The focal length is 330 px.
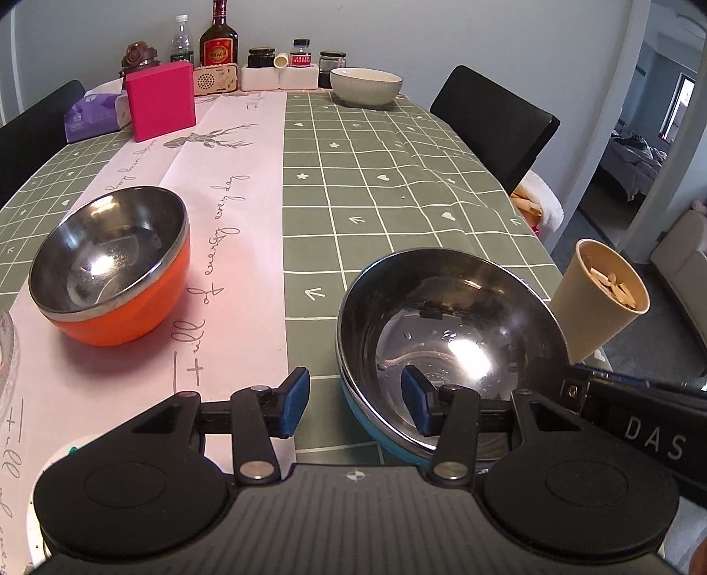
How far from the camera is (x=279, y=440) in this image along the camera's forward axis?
17.3 cm

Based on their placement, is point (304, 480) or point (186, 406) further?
point (186, 406)

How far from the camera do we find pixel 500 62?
725mm

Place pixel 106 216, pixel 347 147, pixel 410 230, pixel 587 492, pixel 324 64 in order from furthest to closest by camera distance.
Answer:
pixel 324 64, pixel 347 147, pixel 410 230, pixel 106 216, pixel 587 492

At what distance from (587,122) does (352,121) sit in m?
1.00

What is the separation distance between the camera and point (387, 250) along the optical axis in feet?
0.97

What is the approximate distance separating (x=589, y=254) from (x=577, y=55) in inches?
41.32

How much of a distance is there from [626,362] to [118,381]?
1.78 metres

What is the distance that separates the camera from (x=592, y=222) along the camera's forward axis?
6.705 feet

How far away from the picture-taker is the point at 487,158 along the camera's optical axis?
47.2 centimetres

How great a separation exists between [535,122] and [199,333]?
480 millimetres

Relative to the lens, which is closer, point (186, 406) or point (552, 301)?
point (186, 406)

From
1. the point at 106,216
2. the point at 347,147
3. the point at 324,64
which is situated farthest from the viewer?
the point at 324,64

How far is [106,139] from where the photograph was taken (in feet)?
1.45

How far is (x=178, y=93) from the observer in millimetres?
415

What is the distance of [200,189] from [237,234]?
0.10 metres

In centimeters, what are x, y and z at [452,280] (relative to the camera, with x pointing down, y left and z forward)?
(-0.9, -6.1, 19.9)

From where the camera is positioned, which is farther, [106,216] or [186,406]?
[106,216]

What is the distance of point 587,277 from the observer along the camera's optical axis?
17.6 cm

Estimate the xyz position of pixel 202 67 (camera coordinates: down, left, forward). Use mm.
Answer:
(-545, 362, 587)

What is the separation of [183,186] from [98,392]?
0.839 ft

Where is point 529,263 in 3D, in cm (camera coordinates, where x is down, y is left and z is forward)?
(-3.4, -18.3, 31.0)

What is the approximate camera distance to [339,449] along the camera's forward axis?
0.17 metres
